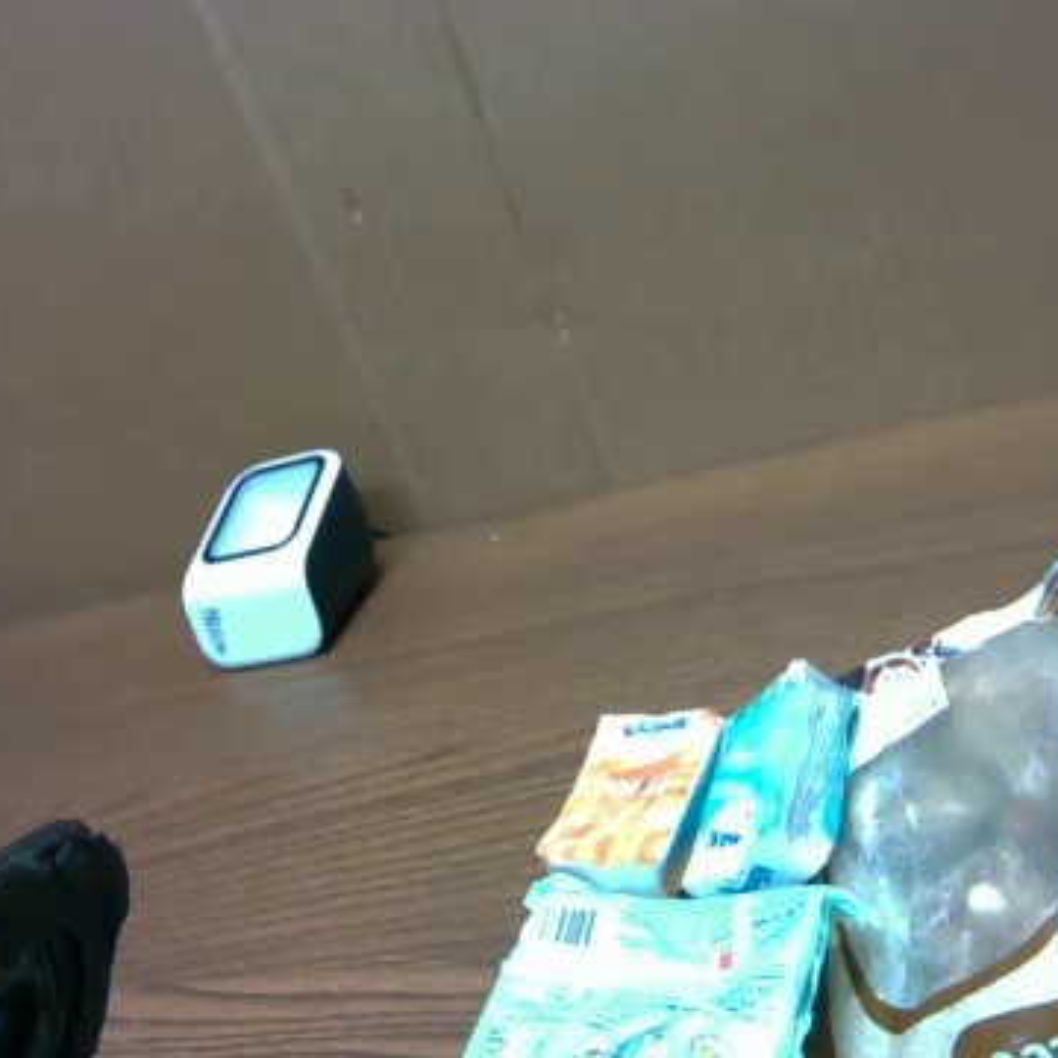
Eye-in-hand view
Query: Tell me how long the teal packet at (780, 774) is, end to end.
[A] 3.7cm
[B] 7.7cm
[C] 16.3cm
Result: B
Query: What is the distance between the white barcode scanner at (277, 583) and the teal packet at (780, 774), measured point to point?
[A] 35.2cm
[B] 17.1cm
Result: A
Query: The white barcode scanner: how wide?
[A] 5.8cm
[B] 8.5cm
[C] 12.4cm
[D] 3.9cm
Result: C
